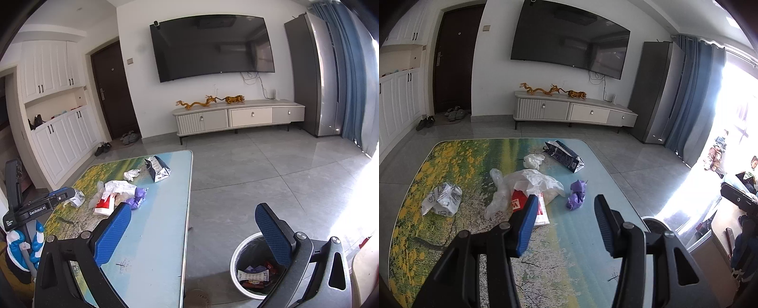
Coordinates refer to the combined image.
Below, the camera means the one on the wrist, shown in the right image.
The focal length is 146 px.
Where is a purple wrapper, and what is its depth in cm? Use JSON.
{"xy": [577, 194], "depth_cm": 29.8}
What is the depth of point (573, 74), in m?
1.68
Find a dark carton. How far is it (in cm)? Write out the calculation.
Location: (564, 156)
Edges: (545, 143), (582, 168)
Apparent size = sqrt((582 - 545)^2 + (168 - 143)^2) = 45 px
Physical size: about 13.4 cm
Depth = focal length * physical size / apparent size = 146 * 13.4 / 45 = 43.5 cm
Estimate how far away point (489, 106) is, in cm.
157.8
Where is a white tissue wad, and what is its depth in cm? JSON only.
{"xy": [533, 160], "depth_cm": 35.6}
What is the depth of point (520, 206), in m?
0.23
